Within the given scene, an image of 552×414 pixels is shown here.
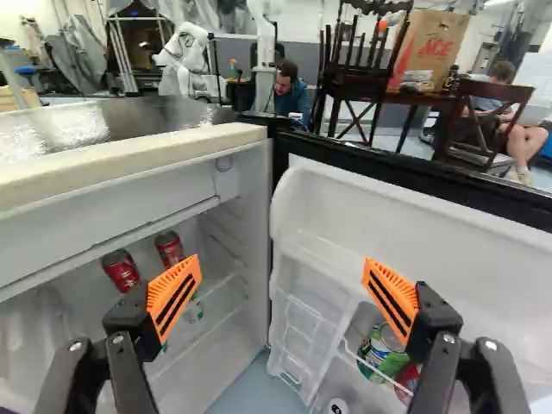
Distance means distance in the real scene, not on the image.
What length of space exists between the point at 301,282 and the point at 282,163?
0.740 ft

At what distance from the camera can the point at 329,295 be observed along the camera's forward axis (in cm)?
36.6

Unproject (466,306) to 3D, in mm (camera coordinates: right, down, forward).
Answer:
(229, 114, 256)

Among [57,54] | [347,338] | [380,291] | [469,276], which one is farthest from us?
[57,54]

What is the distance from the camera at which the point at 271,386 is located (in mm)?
688

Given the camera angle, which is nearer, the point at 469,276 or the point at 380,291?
the point at 380,291

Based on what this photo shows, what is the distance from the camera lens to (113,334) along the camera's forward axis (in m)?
0.100

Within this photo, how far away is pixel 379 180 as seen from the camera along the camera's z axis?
259 mm

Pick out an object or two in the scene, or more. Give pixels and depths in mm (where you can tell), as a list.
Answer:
- white-topped can [336,405]
- green can [377,352]: 321 mm
- red can [407,379]: 317 mm

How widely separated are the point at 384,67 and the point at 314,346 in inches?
88.27

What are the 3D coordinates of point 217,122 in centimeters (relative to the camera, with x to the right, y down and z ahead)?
(-10.7, -15.1, 32.7)

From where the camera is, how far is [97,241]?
0.956ft

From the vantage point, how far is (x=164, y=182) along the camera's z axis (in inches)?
12.82

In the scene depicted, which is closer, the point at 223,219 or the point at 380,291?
the point at 380,291

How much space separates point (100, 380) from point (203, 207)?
33.3 cm

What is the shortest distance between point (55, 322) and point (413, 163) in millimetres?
699

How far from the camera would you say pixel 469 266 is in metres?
0.239

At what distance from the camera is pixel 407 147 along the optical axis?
3.008 metres
